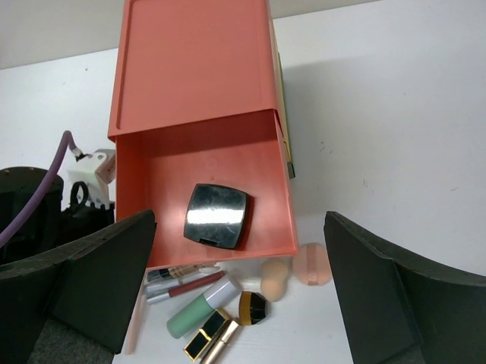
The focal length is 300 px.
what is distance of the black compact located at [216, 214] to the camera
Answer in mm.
324
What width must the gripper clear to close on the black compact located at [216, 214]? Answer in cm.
6.7
